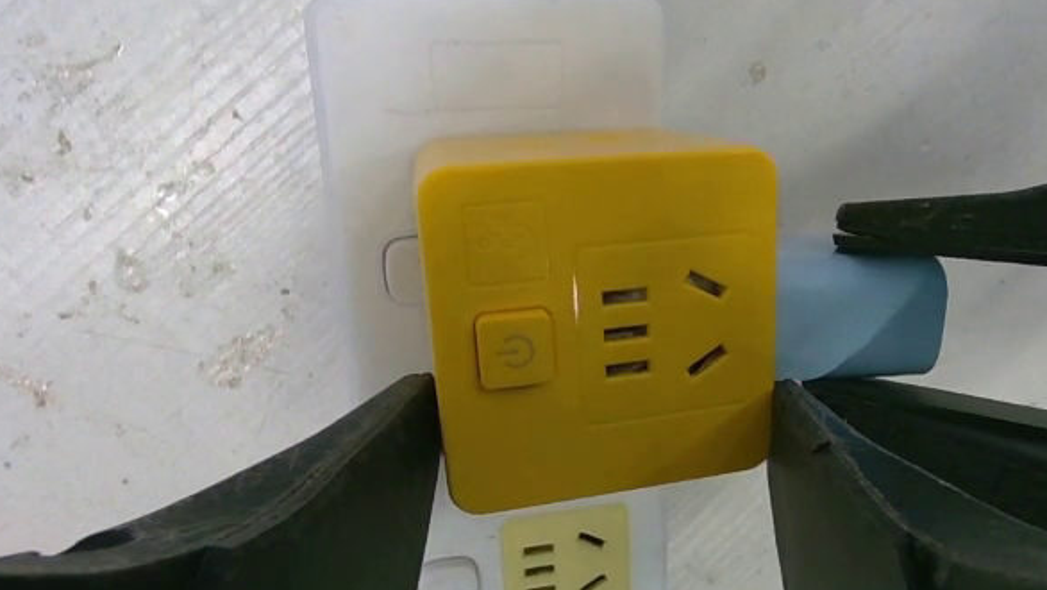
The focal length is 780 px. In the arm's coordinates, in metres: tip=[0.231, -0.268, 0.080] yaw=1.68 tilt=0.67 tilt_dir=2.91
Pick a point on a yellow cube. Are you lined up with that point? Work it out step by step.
Yellow cube: pixel (590, 313)
Where the gripper would land if lowered vertically: (601, 392)
Gap right in the image ≈ -0.005 m
Gap up in the image ≈ 0.021 m
Image right, in the arm's axes = (cos(yaw), sin(yaw)) = (cos(1.68), sin(1.68)) = (-0.109, 0.994)
Image up, in the arm's axes = (-sin(yaw), cos(yaw)) = (-0.994, -0.109)
Move = gap right · image right + gap up · image up = -0.005 · (-0.109, 0.994) + 0.021 · (-0.994, -0.109) = (-0.020, -0.007) m
New position = tip + move = (0.231, -0.268) + (-0.020, -0.007) = (0.211, -0.275) m
Distance to move = √((-0.020)² + (-0.007)²) = 0.021 m
Lined up (within 0.02 m)? 0.021 ≥ 0.02, so no
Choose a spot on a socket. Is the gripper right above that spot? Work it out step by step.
Socket: pixel (483, 63)
Where the gripper would land if lowered vertically: (601, 392)
Gap right in the image ≈ -0.017 m
Gap up in the image ≈ 0.062 m
Image right, in the arm's axes = (cos(yaw), sin(yaw)) = (cos(1.68), sin(1.68)) = (-0.109, 0.994)
Image up, in the arm's axes = (-sin(yaw), cos(yaw)) = (-0.994, -0.109)
Move = gap right · image right + gap up · image up = -0.017 · (-0.109, 0.994) + 0.062 · (-0.994, -0.109) = (-0.060, -0.024) m
New position = tip + move = (0.231, -0.268) + (-0.060, -0.024) = (0.171, -0.292) m
Distance to move = √((-0.060)² + (-0.024)²) = 0.065 m
Lined up (within 0.02 m)? 0.065 ≥ 0.02, so no
